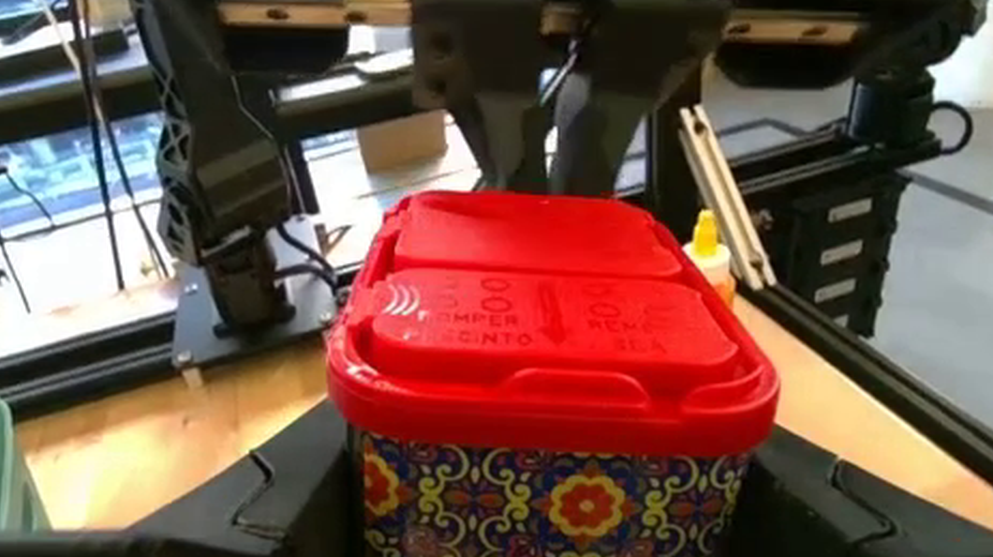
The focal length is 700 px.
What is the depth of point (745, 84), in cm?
20.8
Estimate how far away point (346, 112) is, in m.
0.947
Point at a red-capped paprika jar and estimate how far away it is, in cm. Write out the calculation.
Position in the image: (554, 380)
Opposite edges: (352, 425), (771, 425)
Apparent size = 771 - 352 = 419 px
Actual size ≈ 4.1 cm
Depth = focal length · actual size / apparent size = 700 · 4.1 / 419 = 6.8 cm
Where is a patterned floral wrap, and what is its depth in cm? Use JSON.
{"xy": [500, 517], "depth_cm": 7.0}
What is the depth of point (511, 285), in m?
0.081
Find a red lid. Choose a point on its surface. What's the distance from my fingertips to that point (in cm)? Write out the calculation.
Where the fingertips would meet: pixel (516, 400), depth ≈ 11.0 cm
Red lid: pixel (539, 333), depth ≈ 7.2 cm
Forward = object depth - fingertip depth = 7.2 - 11.0 = -3.8 cm
Right of the fingertips ≈ -0.1 cm
Down from the fingertips ≈ -1.3 cm
Straight-line distance = √(forward² + right² + down²) = √((-3.8)² + (-0.1)² + (-1.3)²) = 4.0 cm
